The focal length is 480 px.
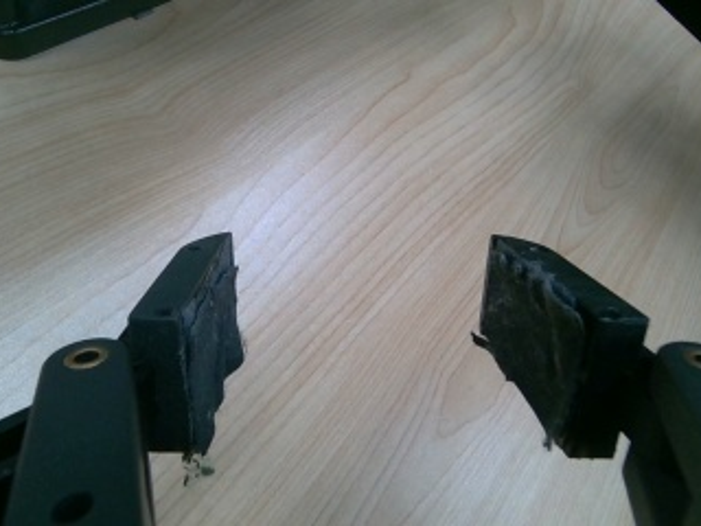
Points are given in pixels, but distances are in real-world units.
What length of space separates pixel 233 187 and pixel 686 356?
16.7 centimetres

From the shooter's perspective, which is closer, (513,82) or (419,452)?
(419,452)

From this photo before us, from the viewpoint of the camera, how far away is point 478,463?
7.67 inches

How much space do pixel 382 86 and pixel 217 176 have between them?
115mm

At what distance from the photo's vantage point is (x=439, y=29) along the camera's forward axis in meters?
0.31

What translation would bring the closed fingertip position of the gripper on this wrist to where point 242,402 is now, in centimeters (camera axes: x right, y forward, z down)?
(-3.9, 5.3, 4.7)

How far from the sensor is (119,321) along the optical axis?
0.16 m

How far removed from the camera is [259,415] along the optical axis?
0.17 meters

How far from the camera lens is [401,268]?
218 mm

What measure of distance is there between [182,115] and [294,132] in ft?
0.17

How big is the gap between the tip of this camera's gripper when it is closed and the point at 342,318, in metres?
0.09

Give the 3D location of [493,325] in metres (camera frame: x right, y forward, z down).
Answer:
(0.031, 0.105, 0.013)

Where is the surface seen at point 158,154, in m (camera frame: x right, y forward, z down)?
(-0.079, 0.190, -0.045)

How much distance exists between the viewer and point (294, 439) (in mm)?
168

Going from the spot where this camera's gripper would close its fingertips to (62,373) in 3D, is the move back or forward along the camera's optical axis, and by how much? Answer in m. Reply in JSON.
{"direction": "back", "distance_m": 0.049}

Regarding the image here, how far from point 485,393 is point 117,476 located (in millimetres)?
184

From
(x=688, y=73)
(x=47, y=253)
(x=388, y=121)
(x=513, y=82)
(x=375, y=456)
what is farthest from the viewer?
(x=688, y=73)

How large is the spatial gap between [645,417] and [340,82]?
219 mm

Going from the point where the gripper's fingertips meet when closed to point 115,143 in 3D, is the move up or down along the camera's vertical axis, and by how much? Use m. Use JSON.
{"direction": "up", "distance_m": 0.050}

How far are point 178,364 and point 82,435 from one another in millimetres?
19

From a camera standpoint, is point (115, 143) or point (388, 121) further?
point (388, 121)

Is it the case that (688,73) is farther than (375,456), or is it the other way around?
(688,73)

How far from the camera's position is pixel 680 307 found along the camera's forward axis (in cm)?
29.0

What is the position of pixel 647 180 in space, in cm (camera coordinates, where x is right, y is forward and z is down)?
(19.7, 33.1, -5.5)

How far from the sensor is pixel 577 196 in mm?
294

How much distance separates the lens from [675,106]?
1.293ft

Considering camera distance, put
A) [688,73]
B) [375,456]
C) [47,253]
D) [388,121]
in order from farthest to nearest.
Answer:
1. [688,73]
2. [388,121]
3. [375,456]
4. [47,253]
